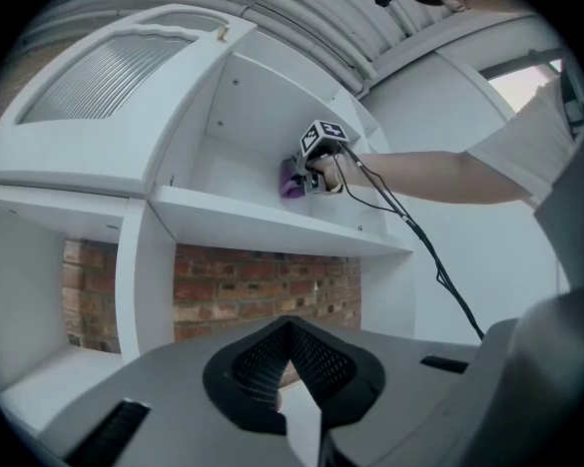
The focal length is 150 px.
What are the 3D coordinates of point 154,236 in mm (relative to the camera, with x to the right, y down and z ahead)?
(-146, 3, 127)

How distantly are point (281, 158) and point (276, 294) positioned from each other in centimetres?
46.8

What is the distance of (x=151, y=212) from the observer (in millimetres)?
106

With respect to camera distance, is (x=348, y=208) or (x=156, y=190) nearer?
(x=156, y=190)

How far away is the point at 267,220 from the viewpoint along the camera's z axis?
155mm

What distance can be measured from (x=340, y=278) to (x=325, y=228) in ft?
1.904

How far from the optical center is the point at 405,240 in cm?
51.1

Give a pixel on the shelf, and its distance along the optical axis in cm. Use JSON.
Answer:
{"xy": [262, 224], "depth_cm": 16.7}

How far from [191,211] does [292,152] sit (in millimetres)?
433

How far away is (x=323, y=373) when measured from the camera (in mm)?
62

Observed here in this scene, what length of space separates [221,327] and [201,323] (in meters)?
0.058

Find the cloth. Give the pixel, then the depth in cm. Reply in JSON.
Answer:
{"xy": [292, 181], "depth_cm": 43.1}

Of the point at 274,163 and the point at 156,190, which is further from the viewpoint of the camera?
the point at 274,163

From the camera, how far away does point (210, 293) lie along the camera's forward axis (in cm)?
36.6

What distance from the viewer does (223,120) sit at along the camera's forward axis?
12.96 inches

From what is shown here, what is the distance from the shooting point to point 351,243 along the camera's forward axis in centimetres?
30.1

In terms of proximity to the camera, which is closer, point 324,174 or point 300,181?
point 324,174

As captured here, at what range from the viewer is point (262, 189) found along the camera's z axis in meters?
0.439

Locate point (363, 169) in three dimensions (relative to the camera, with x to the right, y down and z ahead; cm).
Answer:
(12.8, -11.5, 24.4)
